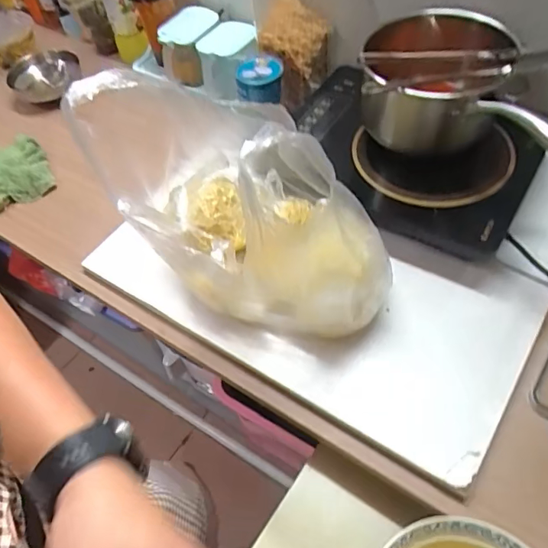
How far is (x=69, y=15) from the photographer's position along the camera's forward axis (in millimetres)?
1071

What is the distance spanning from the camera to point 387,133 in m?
0.627

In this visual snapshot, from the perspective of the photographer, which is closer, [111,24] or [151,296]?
[151,296]

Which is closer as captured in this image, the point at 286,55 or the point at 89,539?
the point at 89,539

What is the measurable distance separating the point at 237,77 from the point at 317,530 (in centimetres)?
64.1

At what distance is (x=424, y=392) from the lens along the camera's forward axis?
1.704 feet

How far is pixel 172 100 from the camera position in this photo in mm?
493

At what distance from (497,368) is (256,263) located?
0.960ft

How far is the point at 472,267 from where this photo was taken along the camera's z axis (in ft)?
1.967

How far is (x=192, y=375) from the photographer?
1317 mm

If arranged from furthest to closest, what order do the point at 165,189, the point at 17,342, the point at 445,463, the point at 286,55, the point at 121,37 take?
the point at 121,37, the point at 286,55, the point at 165,189, the point at 445,463, the point at 17,342

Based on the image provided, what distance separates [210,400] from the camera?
131.4 centimetres

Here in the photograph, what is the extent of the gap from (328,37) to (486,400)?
1.917 ft

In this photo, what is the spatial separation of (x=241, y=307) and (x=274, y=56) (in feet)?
1.447

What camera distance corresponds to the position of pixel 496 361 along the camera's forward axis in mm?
523

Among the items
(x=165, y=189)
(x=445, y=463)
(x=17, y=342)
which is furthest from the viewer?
(x=165, y=189)

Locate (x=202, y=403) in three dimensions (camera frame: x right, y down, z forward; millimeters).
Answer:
(-210, 377, 1320)

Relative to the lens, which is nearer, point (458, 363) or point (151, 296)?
point (458, 363)

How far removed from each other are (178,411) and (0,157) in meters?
0.816

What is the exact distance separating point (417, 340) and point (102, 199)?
1.681ft

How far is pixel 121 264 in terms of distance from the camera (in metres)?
0.629

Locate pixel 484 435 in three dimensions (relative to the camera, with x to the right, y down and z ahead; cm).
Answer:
(21.5, 16.8, 47.6)

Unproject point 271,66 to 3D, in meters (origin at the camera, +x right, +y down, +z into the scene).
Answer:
(-0.005, -0.313, 0.730)
